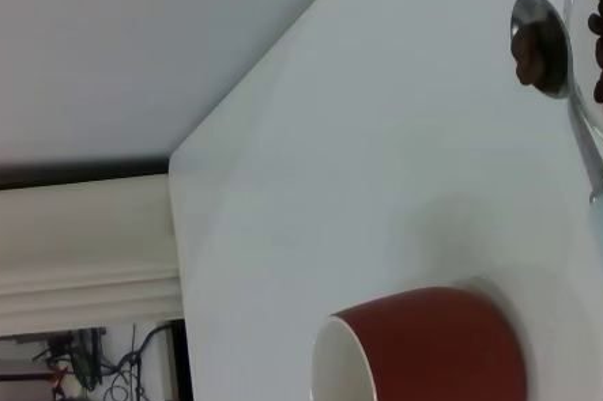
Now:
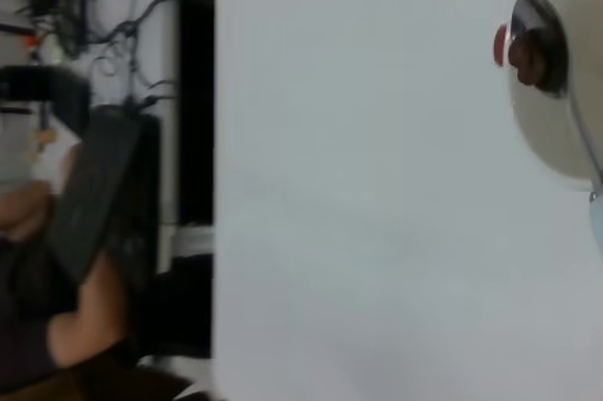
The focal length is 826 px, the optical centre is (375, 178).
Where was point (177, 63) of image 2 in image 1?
[175, 383]
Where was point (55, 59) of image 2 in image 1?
[74, 392]
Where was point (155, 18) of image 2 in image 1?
[153, 347]
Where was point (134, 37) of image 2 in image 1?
[138, 365]
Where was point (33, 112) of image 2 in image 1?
out of view
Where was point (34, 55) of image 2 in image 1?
[57, 389]
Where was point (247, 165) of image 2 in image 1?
out of view
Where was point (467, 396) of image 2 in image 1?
out of view
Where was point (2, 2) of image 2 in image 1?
[24, 349]
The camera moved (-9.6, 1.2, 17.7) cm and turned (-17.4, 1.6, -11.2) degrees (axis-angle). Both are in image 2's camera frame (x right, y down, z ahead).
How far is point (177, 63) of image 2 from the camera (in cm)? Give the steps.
Same point in image 1: (175, 383)
Lens distortion: small
With the camera's turn undone = (175, 383) rotated by (17.4, -1.6, 11.2) degrees = (144, 86)
Parallax in x = 144 − 177 = -33 px
Pixels from centre = 144 − 375 = -231 px
Depth = (focal length × move right − pixels from centre × move ahead) ÷ parallax = (826 × (-9.6) − (-231) × 17.7) ÷ (-33) = (-7929.6 − (-4088.7)) ÷ (-33) = -3840.9 ÷ (-33) = 116.4 cm
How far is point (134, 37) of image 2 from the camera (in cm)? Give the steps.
Same point in image 1: (138, 365)
Lens distortion: small
With the camera's turn undone = (138, 365) rotated by (17.4, -1.6, 11.2) degrees = (109, 61)
Parallax in x = 109 − 134 = -25 px
Pixels from centre = 109 − 375 = -266 px
Depth = (focal length × move right − pixels from centre × move ahead) ÷ parallax = (826 × (-9.6) − (-266) × 17.7) ÷ (-25) = (-7929.6 − (-4708.2)) ÷ (-25) = -3221.4 ÷ (-25) = 128.9 cm
